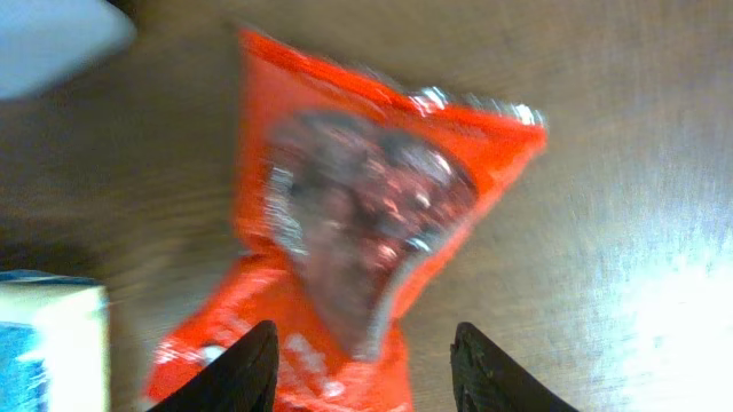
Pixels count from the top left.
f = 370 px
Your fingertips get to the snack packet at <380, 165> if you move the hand 0.7 cm right, 2.3 cm up and 7.3 cm forward.
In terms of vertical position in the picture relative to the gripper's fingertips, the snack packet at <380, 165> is further up.
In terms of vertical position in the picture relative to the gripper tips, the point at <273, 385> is further down.
